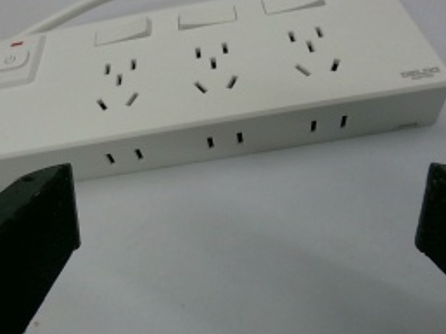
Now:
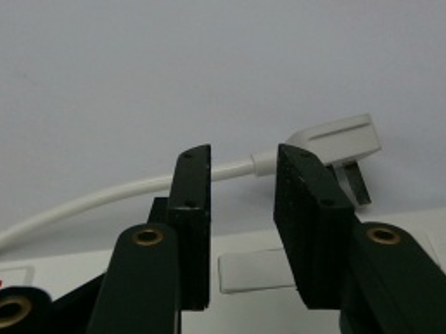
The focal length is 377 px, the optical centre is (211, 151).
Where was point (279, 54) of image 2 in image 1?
out of view
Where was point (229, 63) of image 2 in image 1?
out of view
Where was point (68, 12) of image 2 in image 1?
out of view
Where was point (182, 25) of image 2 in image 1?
out of view
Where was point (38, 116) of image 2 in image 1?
out of view
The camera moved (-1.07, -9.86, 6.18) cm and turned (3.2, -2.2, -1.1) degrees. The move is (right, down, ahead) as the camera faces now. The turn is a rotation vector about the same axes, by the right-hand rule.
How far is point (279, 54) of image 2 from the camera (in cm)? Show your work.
Match in image 1: out of view, so can't triangulate
Depth by eye ~ 24.7 cm
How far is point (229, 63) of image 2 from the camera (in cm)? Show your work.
Match in image 1: out of view, so can't triangulate
Depth by eye ~ 24.9 cm
